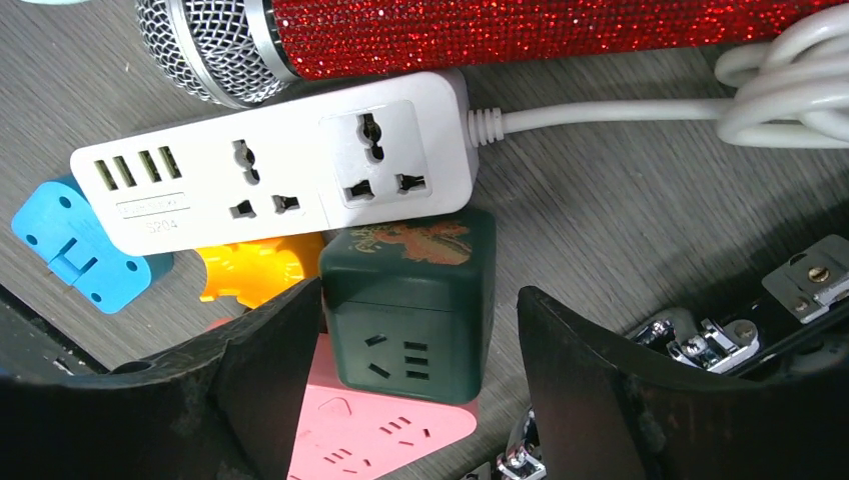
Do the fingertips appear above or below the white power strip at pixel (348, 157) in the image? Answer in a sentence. In the image, the fingertips are below the white power strip at pixel (348, 157).
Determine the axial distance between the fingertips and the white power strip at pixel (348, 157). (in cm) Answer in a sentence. Ignoring sideways offset, the white power strip at pixel (348, 157) is ahead of the fingertips along the approach axis by 3.7 cm.
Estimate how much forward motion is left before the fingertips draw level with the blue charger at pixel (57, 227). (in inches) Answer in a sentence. Along where the gripper points, the separation between its tips and the blue charger at pixel (57, 227) is 2.1 in.
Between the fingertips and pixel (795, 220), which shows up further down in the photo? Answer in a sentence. The fingertips are further down in the photo.
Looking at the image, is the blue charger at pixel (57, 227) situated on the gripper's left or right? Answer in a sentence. To bring the tool in line with the blue charger at pixel (57, 227), nudge it left.
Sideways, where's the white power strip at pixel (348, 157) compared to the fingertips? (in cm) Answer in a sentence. The lateral shift required before the jaws line up with the white power strip at pixel (348, 157) is 2.4 cm left.
